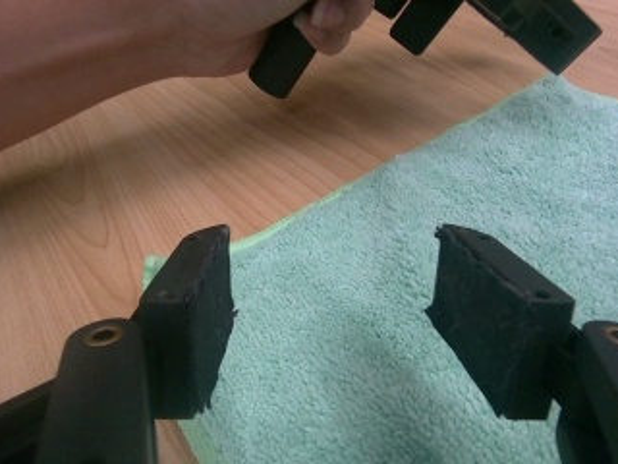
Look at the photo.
### please estimate depth for the surface at x=14, y=368
15.4 cm.

### Find the distance between the surface at x=468, y=354 and the camera.
8.9 cm.

### Report the depth value at the surface at x=454, y=300.
9.5 cm.

### I want to know how far the surface at x=373, y=290 is from the surface at x=468, y=354.
7.1 cm.

### distance camera the surface at x=373, y=290
15.9 cm.

### What depth would a depth sensor at the camera report for the surface at x=87, y=122?
26.2 cm.

